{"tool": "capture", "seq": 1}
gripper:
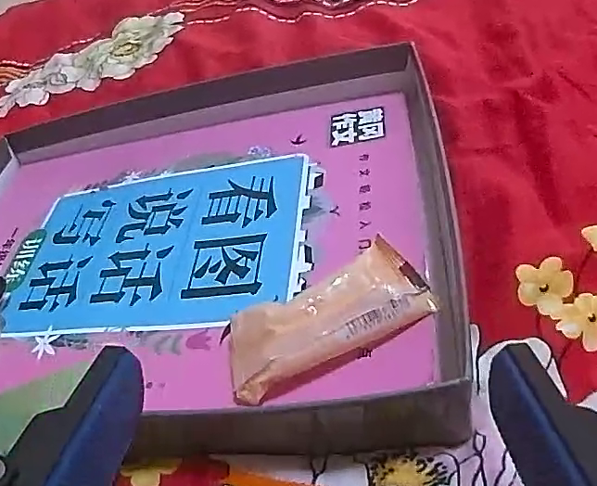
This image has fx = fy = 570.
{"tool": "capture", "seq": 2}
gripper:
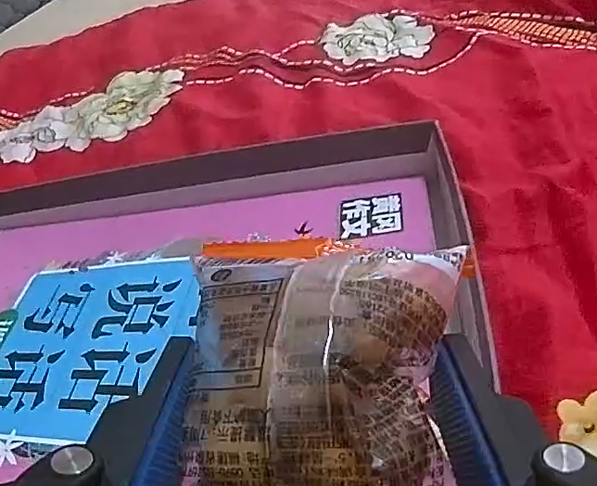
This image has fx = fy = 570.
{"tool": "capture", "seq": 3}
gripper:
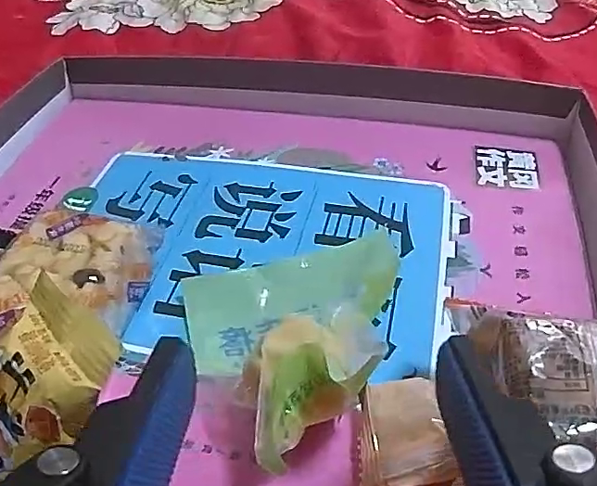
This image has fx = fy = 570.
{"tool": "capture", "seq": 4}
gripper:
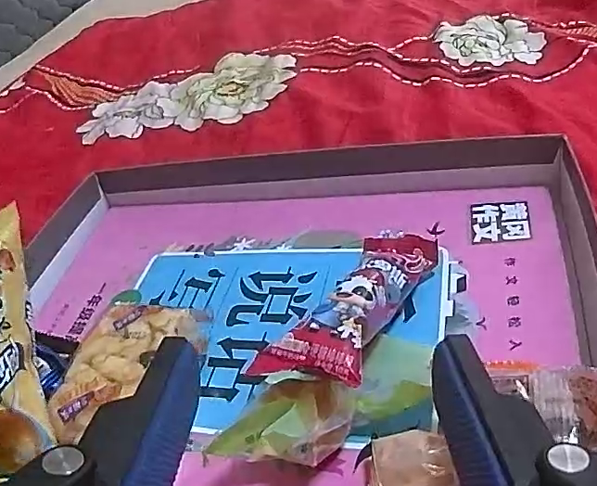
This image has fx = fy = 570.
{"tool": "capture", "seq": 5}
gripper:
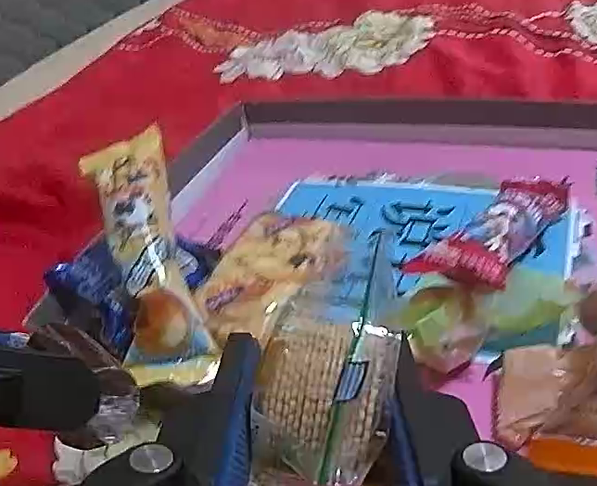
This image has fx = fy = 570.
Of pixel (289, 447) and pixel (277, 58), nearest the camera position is pixel (289, 447).
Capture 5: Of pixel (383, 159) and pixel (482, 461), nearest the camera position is pixel (482, 461).
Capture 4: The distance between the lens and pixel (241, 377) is 0.243m.
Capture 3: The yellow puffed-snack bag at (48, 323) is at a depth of 0.126m.
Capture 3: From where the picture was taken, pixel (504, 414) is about 0.089m away.
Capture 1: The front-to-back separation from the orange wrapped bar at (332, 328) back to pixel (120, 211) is 0.115m.
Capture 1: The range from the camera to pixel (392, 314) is 0.202m.
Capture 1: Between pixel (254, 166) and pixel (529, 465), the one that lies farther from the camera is pixel (254, 166).
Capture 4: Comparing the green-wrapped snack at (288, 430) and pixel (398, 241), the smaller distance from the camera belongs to the green-wrapped snack at (288, 430).
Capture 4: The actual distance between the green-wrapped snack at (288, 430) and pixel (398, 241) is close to 0.116m.
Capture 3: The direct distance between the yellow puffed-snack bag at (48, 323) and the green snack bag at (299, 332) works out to 0.068m.
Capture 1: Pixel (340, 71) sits 0.329m from the camera.
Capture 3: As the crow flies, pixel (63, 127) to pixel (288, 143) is 0.134m.
